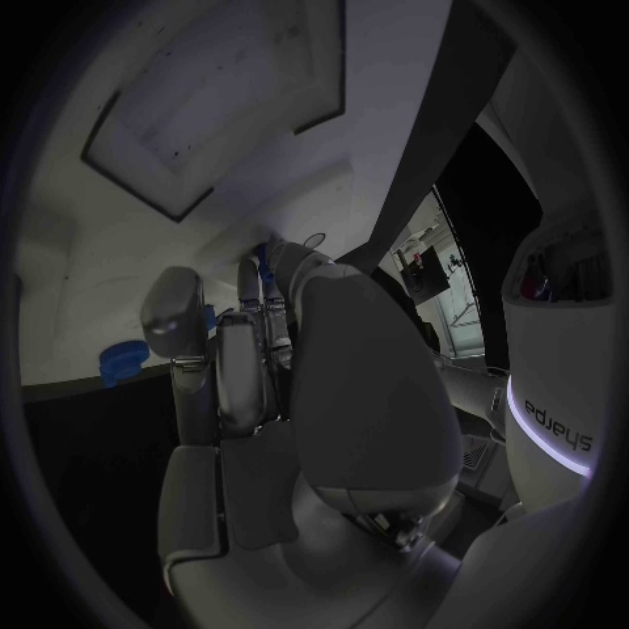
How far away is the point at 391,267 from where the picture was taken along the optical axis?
4.847 ft

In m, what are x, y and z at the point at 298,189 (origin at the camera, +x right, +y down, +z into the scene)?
(-0.007, -0.055, 0.091)

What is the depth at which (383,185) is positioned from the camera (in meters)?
0.131

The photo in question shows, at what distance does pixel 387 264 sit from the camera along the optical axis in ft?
4.837

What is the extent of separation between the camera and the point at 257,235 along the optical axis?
108 millimetres

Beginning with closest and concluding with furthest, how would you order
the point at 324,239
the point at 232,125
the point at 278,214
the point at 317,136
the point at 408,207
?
1. the point at 232,125
2. the point at 317,136
3. the point at 278,214
4. the point at 324,239
5. the point at 408,207

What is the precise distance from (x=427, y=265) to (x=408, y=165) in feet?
5.556

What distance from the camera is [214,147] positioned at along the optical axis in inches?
1.53

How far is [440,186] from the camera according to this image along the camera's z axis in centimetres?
89.2

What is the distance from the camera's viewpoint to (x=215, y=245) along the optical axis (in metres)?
0.100

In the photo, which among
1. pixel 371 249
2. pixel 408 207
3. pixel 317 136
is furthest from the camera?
pixel 371 249

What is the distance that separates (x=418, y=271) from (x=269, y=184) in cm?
182.4

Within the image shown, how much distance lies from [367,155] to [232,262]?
0.364ft

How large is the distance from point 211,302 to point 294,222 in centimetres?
10.2

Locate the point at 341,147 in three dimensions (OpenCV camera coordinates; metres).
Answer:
(0.016, -0.071, 0.079)

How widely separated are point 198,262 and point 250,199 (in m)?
0.051

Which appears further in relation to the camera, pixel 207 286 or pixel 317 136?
pixel 207 286

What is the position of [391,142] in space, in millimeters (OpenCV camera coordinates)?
(52, -88, 88)

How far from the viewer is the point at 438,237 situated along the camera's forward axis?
71.30 inches

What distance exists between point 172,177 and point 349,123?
0.079 meters

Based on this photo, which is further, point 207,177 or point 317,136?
point 317,136

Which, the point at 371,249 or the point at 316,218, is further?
the point at 371,249

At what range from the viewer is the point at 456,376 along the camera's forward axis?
1.206ft
